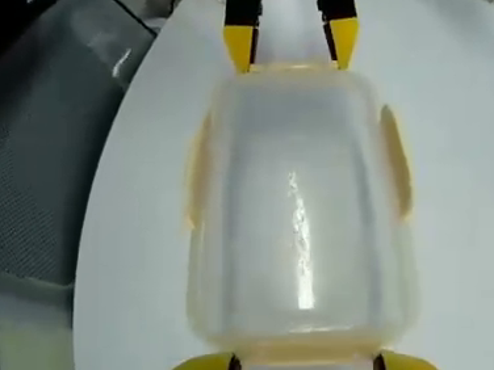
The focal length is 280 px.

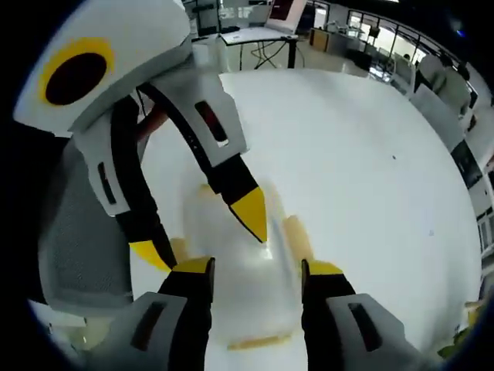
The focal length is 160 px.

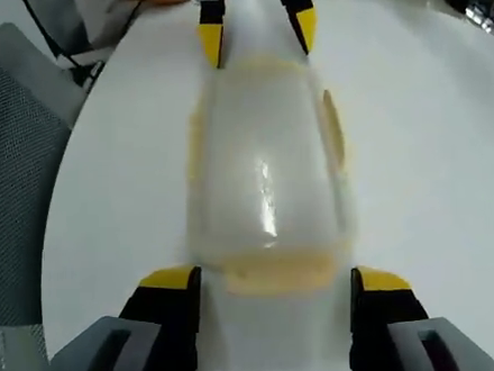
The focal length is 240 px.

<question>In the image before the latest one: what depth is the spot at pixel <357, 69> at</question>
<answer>approx. 2.384 m</answer>
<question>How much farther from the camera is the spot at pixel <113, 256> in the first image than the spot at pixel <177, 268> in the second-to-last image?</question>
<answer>0.134 m</answer>
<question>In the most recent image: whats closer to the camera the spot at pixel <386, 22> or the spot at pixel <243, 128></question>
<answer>the spot at pixel <243, 128></answer>
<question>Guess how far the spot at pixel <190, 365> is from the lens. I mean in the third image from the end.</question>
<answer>approx. 0.085 m</answer>
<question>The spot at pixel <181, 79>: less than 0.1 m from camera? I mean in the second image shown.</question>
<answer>yes</answer>
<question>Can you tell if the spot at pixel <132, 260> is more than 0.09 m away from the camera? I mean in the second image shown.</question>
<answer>yes</answer>
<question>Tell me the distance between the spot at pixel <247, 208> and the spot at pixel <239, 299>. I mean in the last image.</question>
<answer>approx. 0.061 m</answer>
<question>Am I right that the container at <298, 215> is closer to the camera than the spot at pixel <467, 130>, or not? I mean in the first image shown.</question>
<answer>yes</answer>
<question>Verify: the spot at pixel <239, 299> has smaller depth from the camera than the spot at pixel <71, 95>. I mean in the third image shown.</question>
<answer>yes</answer>
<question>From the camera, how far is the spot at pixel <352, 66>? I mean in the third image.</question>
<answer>approx. 0.215 m</answer>
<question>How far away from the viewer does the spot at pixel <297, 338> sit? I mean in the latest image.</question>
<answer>approx. 0.123 m</answer>
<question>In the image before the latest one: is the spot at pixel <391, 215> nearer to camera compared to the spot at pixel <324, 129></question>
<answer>yes</answer>
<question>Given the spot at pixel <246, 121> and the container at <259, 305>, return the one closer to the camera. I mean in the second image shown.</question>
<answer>the container at <259, 305></answer>
